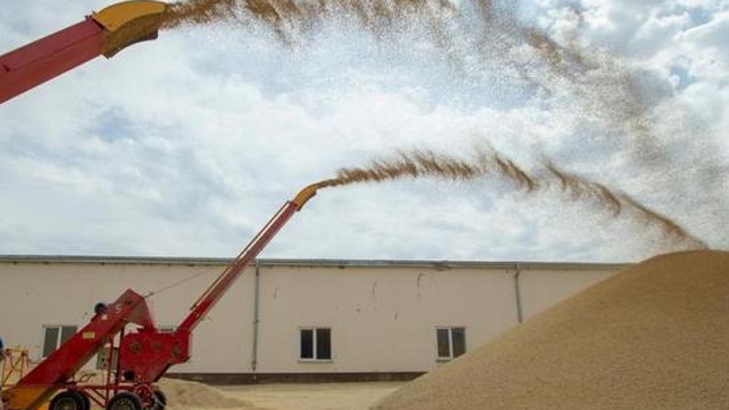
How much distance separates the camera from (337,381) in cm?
2090

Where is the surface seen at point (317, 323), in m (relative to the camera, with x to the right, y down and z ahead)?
(-1.59, 3.92, 21.07)

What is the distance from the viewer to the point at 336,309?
69.9 ft

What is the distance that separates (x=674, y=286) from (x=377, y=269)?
12580 mm

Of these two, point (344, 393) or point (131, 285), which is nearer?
point (344, 393)

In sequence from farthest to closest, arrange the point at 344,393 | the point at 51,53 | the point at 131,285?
the point at 131,285 → the point at 344,393 → the point at 51,53

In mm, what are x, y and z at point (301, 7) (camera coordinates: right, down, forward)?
(-776, -2401, 7633)

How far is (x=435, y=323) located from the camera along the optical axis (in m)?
21.9

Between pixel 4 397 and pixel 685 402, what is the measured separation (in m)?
9.09

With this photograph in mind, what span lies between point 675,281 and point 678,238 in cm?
176

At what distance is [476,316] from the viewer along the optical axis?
22365 millimetres

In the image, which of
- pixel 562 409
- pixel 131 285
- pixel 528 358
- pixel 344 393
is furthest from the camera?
pixel 131 285

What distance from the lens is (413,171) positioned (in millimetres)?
11616

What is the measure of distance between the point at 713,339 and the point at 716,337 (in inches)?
1.8

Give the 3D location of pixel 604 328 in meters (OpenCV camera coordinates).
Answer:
(3.50, 1.81, 9.69)

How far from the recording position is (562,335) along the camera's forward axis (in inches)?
396

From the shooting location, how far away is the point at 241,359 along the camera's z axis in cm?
2026

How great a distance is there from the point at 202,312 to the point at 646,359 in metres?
7.07

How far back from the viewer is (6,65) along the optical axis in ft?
19.6

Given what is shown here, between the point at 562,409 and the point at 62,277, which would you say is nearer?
the point at 562,409

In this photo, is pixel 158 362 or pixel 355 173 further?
pixel 355 173

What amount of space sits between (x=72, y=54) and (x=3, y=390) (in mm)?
5990

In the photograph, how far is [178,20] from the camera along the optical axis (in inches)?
281
